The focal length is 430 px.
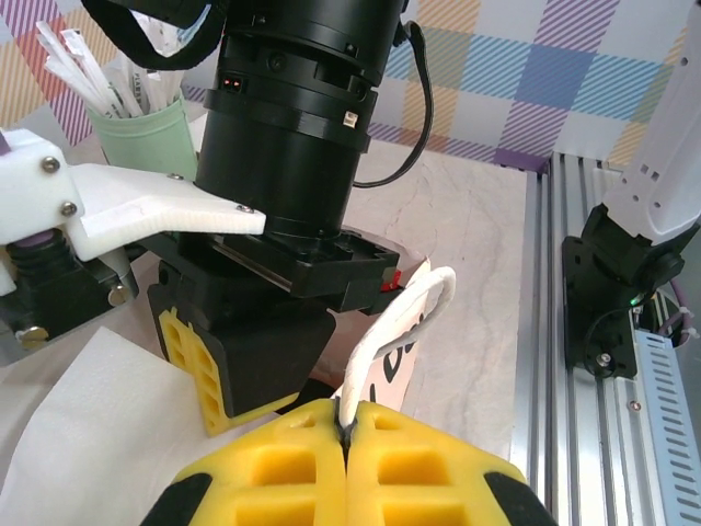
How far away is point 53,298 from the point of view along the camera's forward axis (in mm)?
99

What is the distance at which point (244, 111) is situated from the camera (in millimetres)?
133

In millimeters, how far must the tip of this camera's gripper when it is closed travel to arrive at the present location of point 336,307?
50

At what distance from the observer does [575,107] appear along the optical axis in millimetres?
668

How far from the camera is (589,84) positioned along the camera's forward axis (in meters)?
0.64

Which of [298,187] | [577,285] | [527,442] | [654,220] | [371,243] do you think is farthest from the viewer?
[577,285]

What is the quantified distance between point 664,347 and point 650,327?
0.099 feet

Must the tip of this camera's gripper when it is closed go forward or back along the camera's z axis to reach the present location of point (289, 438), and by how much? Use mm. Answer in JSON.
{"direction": "back", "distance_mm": 19}

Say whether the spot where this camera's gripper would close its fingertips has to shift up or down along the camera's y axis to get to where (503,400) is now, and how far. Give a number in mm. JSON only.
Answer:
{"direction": "down", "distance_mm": 101}

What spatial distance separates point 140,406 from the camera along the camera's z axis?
0.523ft

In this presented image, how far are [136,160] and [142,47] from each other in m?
0.40

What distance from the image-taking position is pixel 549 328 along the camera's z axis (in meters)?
0.49

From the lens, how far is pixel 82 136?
694 millimetres

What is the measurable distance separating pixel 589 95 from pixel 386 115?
325 millimetres

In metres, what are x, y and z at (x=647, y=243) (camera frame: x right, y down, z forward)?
(0.275, -0.019, 0.386)

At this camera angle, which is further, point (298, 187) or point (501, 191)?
point (501, 191)

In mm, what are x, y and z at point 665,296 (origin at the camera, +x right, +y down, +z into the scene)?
(394, 39, 522)

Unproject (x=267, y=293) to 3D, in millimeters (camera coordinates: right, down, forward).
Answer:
(-27, 10, 154)

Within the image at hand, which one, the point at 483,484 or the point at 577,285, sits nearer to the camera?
the point at 483,484

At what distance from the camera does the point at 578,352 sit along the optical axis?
46.2cm

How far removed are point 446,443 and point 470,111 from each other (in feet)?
2.42

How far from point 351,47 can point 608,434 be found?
0.44 m

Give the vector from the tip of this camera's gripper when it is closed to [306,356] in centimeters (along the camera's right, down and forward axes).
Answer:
(-1.6, 0.2, 8.0)

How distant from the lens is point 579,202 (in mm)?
641

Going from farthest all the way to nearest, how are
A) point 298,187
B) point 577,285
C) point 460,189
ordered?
point 460,189
point 577,285
point 298,187

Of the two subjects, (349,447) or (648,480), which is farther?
(648,480)

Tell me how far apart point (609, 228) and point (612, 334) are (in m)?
0.13
